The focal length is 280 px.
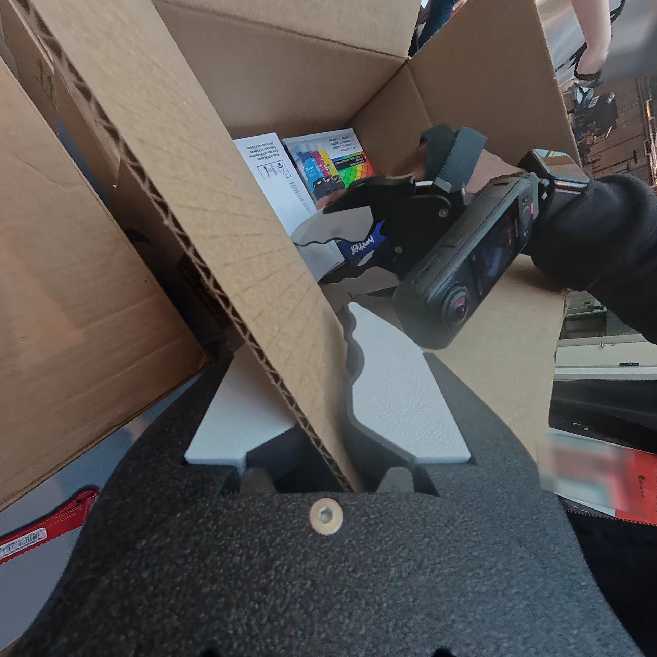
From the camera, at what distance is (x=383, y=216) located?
197mm

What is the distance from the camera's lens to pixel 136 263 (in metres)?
0.226

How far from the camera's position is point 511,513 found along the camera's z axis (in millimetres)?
53

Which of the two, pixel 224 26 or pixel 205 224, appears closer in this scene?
pixel 205 224

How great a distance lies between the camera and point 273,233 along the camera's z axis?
0.350 ft

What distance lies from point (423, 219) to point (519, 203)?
54mm

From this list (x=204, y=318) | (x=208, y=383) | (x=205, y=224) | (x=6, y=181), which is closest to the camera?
(x=205, y=224)

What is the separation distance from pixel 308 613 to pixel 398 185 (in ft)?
0.654

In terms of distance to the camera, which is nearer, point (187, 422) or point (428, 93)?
point (187, 422)

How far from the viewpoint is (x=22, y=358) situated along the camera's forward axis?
179mm

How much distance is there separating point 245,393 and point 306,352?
0.022 meters

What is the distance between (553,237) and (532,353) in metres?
0.109

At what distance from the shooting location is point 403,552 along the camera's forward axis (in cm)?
4.5

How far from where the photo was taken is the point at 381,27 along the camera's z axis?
239 mm

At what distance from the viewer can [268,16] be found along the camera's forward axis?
166 millimetres

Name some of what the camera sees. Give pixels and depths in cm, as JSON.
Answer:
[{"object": "open cardboard box", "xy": [291, 71], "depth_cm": 21.5}, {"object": "white carton", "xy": [266, 170], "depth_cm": 25.7}]

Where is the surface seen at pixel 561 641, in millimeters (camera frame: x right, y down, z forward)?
(31, 42, 37)

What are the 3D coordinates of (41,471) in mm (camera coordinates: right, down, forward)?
(-183, 91, 176)
